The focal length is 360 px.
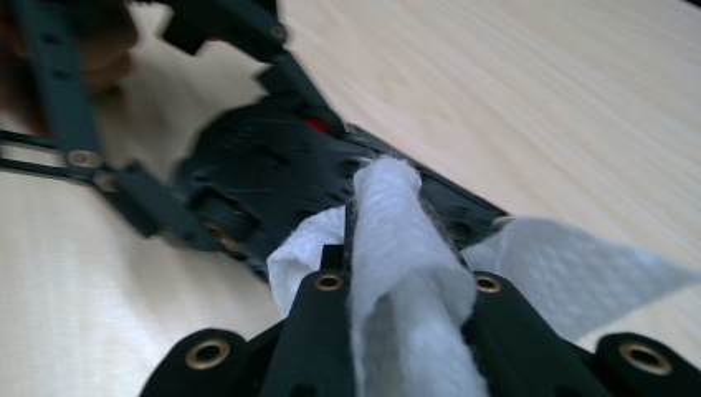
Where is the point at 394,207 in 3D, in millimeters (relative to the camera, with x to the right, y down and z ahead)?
(10, 2, 83)

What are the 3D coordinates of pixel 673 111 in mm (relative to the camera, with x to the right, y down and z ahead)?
(218, -58, 241)

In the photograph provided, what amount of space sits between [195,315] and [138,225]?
41 millimetres

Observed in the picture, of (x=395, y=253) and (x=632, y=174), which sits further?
(x=632, y=174)

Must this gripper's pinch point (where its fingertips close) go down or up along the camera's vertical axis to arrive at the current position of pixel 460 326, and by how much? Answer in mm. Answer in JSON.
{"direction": "down", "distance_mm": 16}

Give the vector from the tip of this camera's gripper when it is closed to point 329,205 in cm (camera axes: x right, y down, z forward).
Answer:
(-1.5, -0.4, 0.0)

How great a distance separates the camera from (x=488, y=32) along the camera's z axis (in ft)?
0.907

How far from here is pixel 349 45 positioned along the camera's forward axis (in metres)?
0.245

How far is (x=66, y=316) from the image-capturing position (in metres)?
0.126

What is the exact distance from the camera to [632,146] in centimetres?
21.5

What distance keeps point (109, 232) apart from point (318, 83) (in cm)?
13.5

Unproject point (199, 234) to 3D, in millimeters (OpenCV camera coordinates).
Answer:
(-49, 12, 116)

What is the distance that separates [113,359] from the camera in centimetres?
12.0

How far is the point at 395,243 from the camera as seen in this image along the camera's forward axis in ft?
0.241

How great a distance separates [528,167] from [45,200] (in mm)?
231

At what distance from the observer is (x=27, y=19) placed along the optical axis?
0.098 m

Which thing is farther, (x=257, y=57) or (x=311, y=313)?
(x=257, y=57)

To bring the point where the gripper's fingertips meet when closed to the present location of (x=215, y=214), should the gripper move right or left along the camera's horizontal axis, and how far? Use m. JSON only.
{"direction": "left", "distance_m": 0.054}

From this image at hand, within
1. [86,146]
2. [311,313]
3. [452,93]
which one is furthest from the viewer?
[452,93]

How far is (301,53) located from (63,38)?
0.490 ft

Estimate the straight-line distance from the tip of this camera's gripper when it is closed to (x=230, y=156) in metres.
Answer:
0.061

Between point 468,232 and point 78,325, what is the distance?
0.444ft

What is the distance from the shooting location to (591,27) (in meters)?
0.301

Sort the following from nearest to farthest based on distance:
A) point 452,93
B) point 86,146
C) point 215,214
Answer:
point 86,146 < point 215,214 < point 452,93

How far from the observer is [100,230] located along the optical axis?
147 mm

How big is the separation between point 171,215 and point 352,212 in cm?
5.8

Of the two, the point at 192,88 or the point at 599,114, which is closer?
the point at 192,88
